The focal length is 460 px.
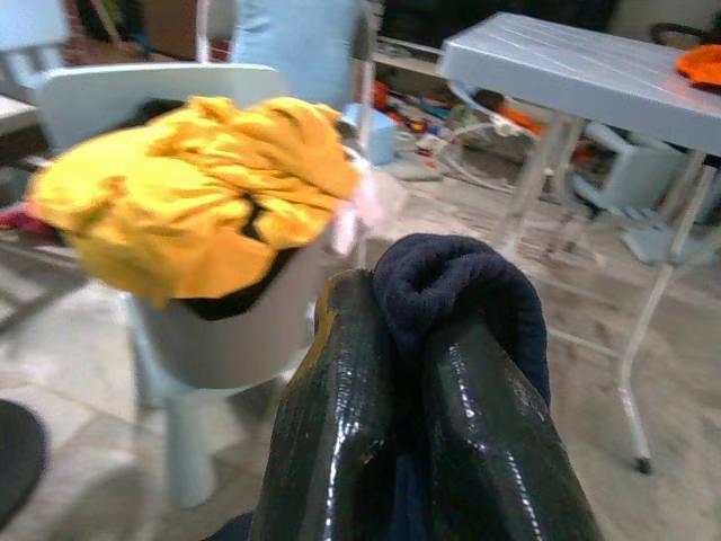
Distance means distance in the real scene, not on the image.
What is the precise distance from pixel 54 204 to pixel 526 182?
84.7 centimetres

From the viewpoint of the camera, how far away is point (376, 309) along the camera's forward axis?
74mm

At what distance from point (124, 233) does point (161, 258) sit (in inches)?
1.85

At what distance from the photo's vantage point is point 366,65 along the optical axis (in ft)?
3.911

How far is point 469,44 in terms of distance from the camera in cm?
61.2

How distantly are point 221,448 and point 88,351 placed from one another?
0.393 m

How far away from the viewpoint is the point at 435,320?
68 mm

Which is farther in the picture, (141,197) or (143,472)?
(143,472)

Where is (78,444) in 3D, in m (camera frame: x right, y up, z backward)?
(-0.547, -0.329, -0.860)

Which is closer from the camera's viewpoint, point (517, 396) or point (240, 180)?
point (517, 396)

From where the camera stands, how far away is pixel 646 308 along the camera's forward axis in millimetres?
1056

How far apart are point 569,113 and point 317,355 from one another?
635 mm

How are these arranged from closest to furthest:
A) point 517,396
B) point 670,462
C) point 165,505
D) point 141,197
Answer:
1. point 517,396
2. point 141,197
3. point 165,505
4. point 670,462

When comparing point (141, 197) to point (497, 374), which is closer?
point (497, 374)

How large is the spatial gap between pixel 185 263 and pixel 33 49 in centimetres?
128.6

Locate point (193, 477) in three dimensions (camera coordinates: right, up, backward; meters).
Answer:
(-0.307, -0.364, -0.803)

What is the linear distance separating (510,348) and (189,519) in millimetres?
906

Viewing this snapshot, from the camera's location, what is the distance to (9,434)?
0.834 meters

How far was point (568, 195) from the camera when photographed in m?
1.059

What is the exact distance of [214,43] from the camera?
3.701 ft

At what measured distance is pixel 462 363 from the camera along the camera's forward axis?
0.063 metres

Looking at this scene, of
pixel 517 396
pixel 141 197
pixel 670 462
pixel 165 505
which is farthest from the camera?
pixel 670 462

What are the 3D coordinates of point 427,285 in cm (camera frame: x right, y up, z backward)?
(0.9, -0.2, -7.3)
